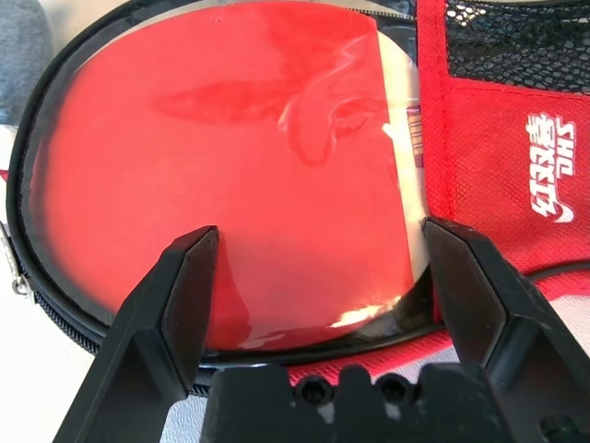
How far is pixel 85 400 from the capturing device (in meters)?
0.061

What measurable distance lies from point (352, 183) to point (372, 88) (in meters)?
0.040

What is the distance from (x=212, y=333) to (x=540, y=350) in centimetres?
8.9

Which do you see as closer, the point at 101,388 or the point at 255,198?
the point at 101,388

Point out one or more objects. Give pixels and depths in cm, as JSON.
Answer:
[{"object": "ping-pong paddle", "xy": [230, 175], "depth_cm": 14.0}]

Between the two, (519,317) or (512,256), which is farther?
(512,256)

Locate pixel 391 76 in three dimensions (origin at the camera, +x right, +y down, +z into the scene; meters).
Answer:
(0.037, -0.057, 0.139)

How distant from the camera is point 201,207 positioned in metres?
0.137

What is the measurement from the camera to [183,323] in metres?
0.088

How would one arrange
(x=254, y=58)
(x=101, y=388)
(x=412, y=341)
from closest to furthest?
1. (x=101, y=388)
2. (x=412, y=341)
3. (x=254, y=58)

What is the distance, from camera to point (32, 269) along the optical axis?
4.96 inches

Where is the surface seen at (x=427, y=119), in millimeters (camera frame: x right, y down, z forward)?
(47, -37, 129)

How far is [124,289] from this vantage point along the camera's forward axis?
0.402 feet

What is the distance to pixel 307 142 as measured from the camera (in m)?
0.139

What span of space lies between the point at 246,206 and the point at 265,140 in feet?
0.090

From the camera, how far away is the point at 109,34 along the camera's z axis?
6.39 inches

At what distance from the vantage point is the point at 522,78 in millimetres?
133

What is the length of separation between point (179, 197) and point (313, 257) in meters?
0.057
